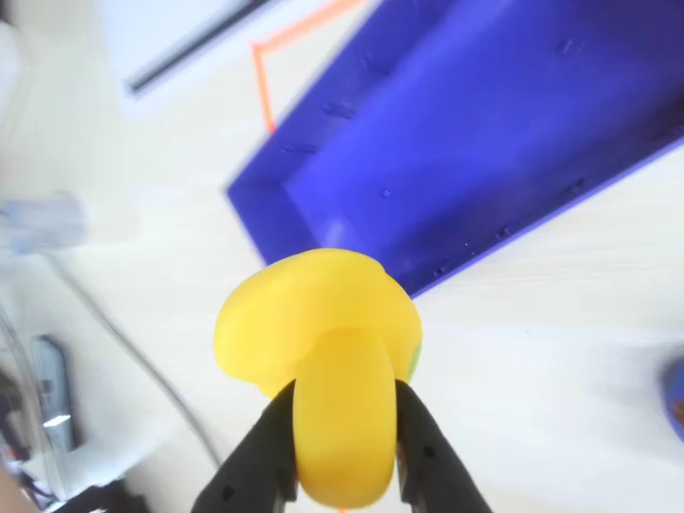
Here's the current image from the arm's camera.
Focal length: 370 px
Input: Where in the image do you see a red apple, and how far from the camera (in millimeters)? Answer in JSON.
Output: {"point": null, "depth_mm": null}
Input: Can you see the blue box? Answer in JSON.
Output: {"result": true}
